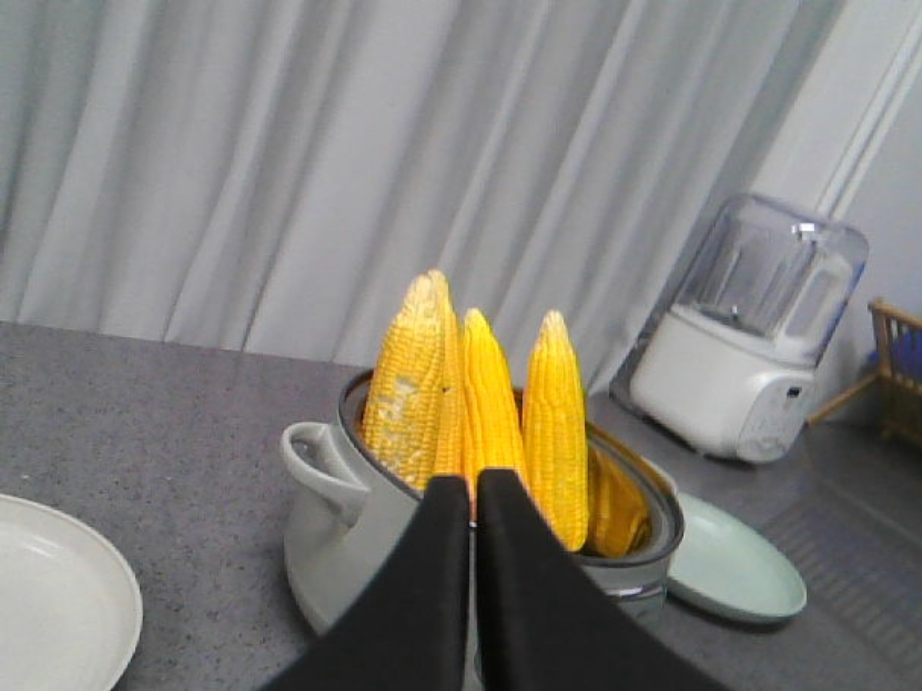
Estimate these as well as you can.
Is the cream plate @ <69, 588> beyond where the jaws end up after a 10cm advance along their pointing direction? (Y/N)
=> Y
Does the cream plate @ <69, 588> sit on the left-hand side of the gripper in this picture? (Y/N)
=> Y
